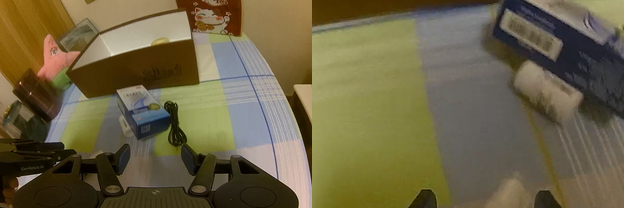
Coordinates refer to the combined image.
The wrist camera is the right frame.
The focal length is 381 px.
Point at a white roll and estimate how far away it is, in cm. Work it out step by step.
Location: (547, 91)
Endpoints: (514, 73), (575, 112)
Span in pixels = √((575 - 514)² + (112 - 73)²) = 72 px
Physical span ≈ 5.2 cm
Depth = focal length · physical span / span in pixels = 381 · 5.2 / 72 = 27.5 cm
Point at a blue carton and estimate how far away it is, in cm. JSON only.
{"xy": [572, 48], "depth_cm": 25.4}
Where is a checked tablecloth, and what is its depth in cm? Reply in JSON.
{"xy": [334, 109], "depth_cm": 27.2}
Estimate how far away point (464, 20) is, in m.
0.33
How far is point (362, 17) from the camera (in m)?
0.32
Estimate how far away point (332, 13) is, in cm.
30.6
